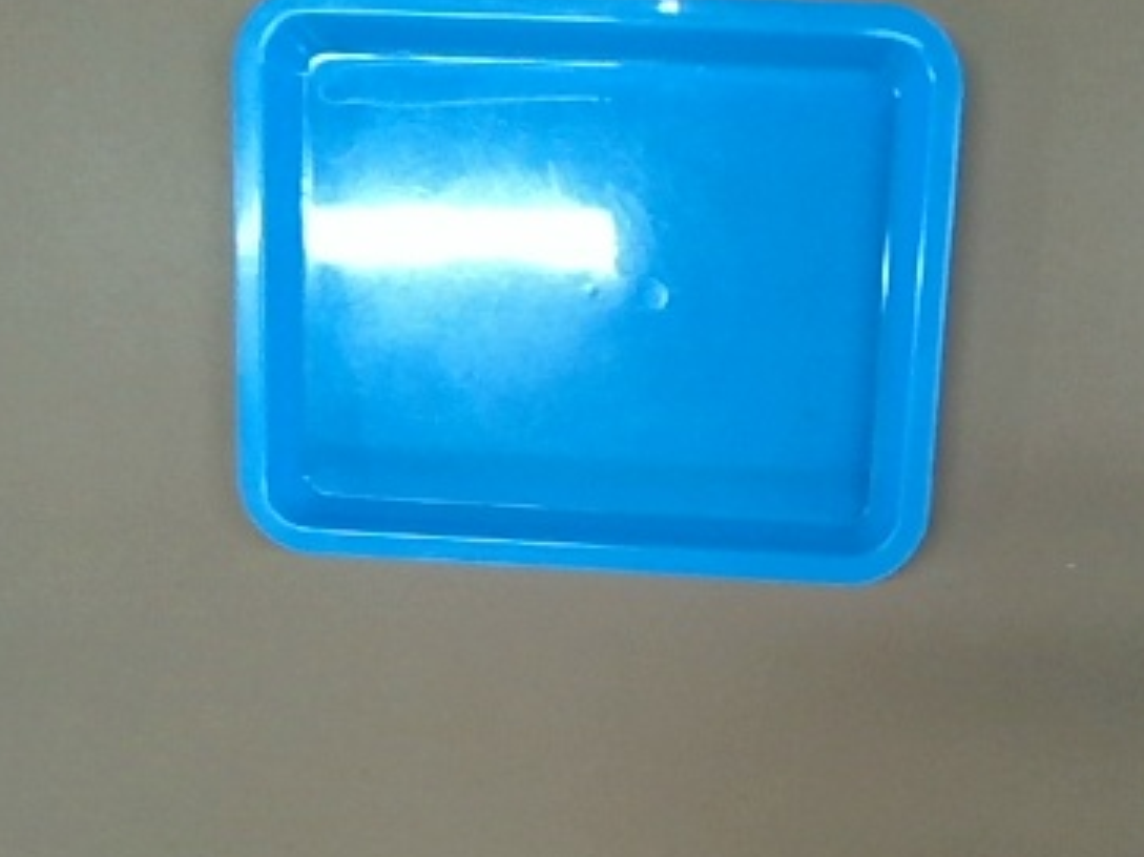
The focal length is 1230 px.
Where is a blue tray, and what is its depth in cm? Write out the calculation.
Location: (594, 259)
Edge pixels: (238, 262), (944, 297)
Apparent span = sqrt((944 - 238)^2 + (297 - 262)^2) = 707 px
Real span: about 33.3 cm
Depth = focal length * real span / apparent span = 1230 * 33.3 / 707 = 57.9 cm
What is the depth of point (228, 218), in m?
0.601
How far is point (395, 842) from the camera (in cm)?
65.3
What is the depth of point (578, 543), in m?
0.593
